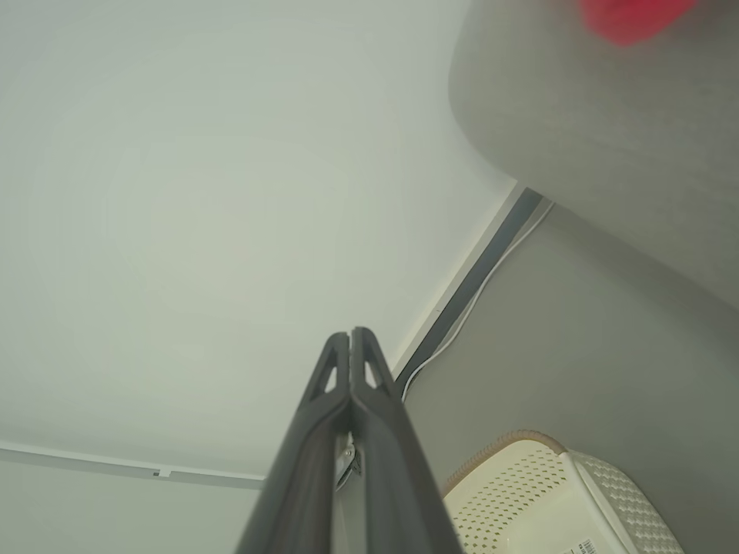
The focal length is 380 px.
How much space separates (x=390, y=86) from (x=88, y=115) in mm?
416

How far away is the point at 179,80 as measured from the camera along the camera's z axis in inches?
18.94

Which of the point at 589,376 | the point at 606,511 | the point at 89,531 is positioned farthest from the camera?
the point at 89,531

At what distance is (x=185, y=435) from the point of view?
0.857 meters

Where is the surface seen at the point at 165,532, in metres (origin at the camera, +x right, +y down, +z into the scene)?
(-0.418, 0.523, 0.737)

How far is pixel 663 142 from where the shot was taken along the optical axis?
0.191 m

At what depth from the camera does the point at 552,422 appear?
572 mm

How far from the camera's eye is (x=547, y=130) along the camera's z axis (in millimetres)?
291

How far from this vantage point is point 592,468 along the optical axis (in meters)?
0.349

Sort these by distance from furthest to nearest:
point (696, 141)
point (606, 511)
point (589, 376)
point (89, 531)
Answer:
point (89, 531) → point (589, 376) → point (606, 511) → point (696, 141)

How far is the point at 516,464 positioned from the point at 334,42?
1.912 ft

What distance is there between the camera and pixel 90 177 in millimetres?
519

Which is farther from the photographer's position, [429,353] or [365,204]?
[429,353]

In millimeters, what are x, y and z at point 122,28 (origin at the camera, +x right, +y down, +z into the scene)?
(-303, -305, 433)

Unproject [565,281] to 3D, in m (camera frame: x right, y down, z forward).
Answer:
(0.312, 0.007, 0.627)

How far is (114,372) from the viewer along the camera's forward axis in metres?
0.720

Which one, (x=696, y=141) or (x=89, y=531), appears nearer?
(x=696, y=141)

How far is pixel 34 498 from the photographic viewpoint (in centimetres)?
66.7

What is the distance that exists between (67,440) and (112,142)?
2.258ft

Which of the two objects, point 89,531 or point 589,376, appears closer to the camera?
point 589,376

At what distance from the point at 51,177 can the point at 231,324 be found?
37.1 cm

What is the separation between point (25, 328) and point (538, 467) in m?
0.843

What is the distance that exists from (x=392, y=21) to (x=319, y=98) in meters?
0.137
